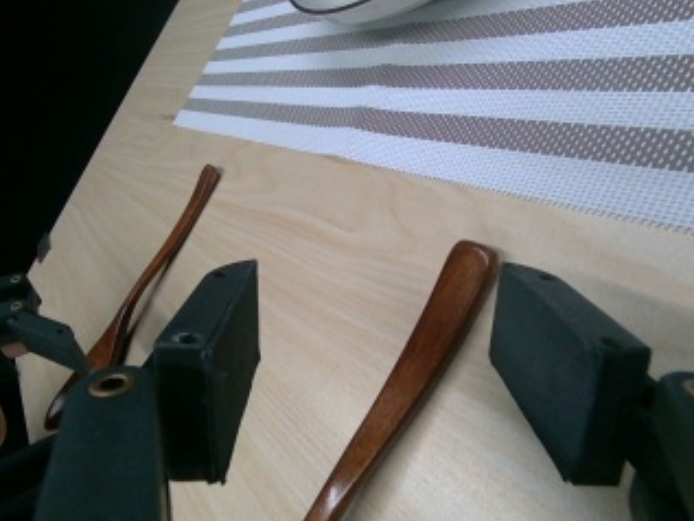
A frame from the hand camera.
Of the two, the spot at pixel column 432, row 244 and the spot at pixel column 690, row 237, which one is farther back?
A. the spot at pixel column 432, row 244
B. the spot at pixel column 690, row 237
A
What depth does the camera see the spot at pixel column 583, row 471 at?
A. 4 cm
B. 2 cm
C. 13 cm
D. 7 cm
D
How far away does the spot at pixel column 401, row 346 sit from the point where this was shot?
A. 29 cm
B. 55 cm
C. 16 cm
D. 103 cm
C
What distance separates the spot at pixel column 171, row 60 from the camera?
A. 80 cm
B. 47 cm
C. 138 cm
B
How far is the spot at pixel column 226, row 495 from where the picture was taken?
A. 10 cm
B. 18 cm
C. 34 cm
B
